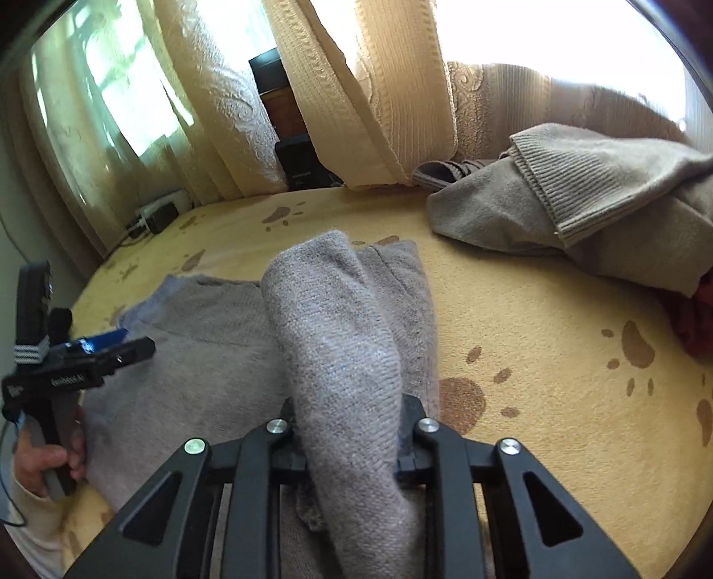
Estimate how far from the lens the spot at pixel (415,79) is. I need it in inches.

7.4 in

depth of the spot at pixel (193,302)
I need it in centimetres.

25.4 cm

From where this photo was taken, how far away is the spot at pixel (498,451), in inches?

2.5 in

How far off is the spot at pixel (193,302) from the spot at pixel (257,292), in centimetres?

8.2 cm

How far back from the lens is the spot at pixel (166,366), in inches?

7.8 in

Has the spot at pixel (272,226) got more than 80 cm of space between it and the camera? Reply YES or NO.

NO

